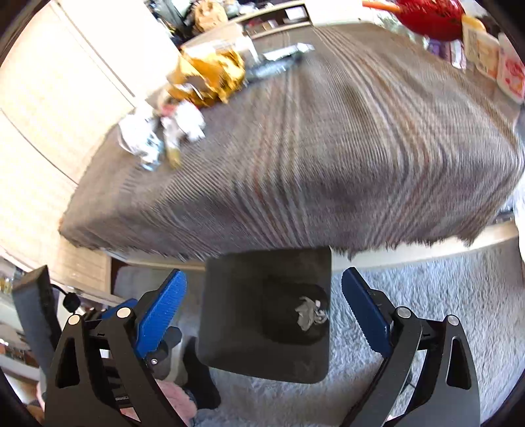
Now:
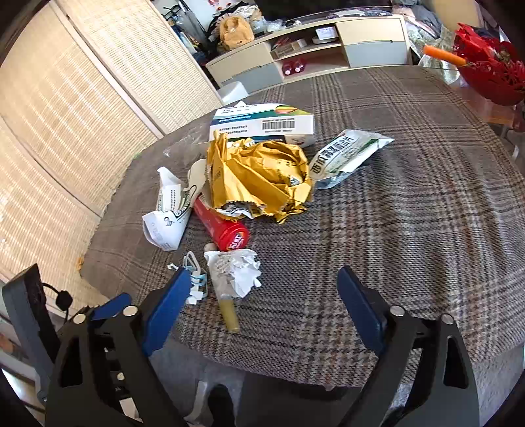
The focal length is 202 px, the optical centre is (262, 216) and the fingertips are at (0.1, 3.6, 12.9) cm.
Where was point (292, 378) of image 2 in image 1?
[222, 182]
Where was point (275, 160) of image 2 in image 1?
[217, 55]
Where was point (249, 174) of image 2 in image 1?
[199, 63]
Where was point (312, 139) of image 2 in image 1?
[250, 53]
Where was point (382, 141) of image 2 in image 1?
[303, 47]
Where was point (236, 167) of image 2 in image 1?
[191, 60]
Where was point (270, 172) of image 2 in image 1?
[213, 62]
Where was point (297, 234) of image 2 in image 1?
[234, 102]
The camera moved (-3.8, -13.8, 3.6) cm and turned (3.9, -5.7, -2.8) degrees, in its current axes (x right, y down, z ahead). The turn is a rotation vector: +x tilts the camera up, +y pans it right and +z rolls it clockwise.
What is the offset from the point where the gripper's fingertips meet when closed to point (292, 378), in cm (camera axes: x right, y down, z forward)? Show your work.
Same point in image 1: (222, 182)
Lens distortion: too large to triangulate
Estimated depth ≈ 11.9 cm
Right of the camera ≈ 2.4 cm
Down from the camera ≈ 12.7 cm
From the fingertips = (right, down, depth) - fingertips = (2.4, 12.7, 11.9) - (0.1, 3.6, 12.9) = (2.3, 9.1, -1.0) cm
If I closed now, would that point be between the fingertips? no
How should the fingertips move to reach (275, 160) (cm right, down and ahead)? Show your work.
Same point in image 1: (217, 55)
Lens distortion: too large to triangulate
Estimated depth ≈ 16.7 cm
Right of the camera ≈ 1.1 cm
Down from the camera ≈ -4.8 cm
From the fingertips = (right, down, depth) - fingertips = (1.1, -4.8, 16.7) - (0.1, 3.6, 12.9) = (1.0, -8.4, 3.8) cm
If I closed now, would that point be between the fingertips? no
